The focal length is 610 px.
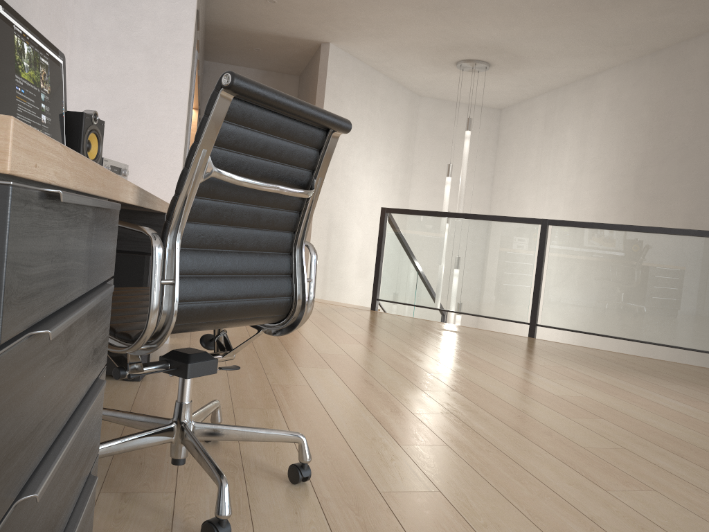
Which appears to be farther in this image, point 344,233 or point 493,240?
point 344,233

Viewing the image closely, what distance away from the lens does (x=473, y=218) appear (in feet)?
17.8

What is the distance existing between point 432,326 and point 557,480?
10.9 ft

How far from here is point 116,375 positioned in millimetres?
1419

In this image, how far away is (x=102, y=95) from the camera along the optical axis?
127 inches

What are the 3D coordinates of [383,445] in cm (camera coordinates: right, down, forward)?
(10, 60, 207)

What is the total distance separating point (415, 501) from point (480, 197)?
744 centimetres

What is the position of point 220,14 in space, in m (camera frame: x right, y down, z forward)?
(-1.30, -2.44, 5.96)

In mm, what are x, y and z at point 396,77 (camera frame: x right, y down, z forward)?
(516, -2324, 7564)

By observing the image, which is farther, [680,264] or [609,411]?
[680,264]

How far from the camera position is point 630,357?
15.2ft

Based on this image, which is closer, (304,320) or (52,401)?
(52,401)

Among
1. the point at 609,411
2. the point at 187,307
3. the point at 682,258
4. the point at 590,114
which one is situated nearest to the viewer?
the point at 187,307

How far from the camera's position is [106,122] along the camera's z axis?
3.24m

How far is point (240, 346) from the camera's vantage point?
1.72 metres

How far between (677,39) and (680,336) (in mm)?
2661

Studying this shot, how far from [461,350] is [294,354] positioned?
1287 millimetres

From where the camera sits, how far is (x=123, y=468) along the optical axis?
1.67 meters

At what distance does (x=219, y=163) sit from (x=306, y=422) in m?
1.20

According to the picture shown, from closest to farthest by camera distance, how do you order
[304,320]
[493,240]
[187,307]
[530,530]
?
1. [187,307]
2. [530,530]
3. [304,320]
4. [493,240]

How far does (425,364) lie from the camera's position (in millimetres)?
3557

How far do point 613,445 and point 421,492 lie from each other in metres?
1.02

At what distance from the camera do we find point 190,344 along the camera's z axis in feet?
11.2
